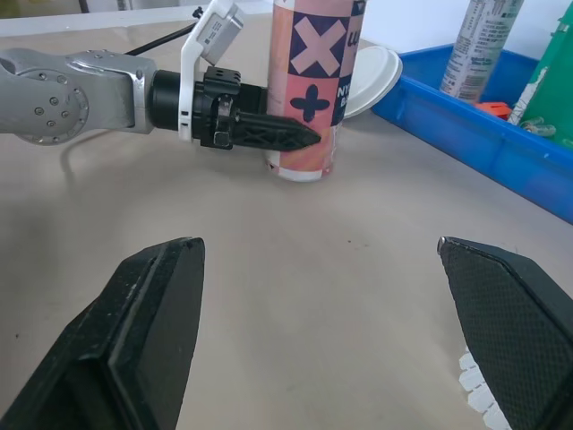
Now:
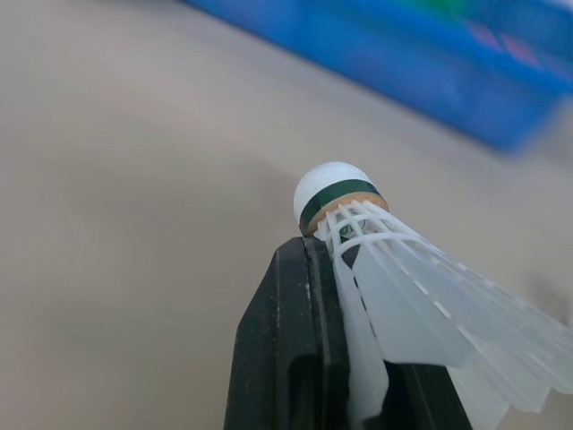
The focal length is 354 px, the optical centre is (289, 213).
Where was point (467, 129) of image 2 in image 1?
out of view
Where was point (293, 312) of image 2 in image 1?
on the gripper
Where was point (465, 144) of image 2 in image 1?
out of view
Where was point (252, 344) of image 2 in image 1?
on the gripper
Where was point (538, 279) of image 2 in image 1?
out of view
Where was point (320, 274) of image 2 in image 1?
on the gripper
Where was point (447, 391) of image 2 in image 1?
on the gripper
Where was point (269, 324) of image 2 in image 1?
on the gripper
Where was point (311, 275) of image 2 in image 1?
on the gripper
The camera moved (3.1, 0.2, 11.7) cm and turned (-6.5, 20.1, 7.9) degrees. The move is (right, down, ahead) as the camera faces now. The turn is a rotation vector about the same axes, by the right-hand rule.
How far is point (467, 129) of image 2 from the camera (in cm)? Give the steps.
Match in image 1: out of view, so can't triangulate
Depth by eye ≈ 23.1 cm
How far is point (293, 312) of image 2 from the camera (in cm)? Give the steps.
Match in image 1: it moves with the camera, so can't triangulate
Depth by eye ≈ 6.1 cm
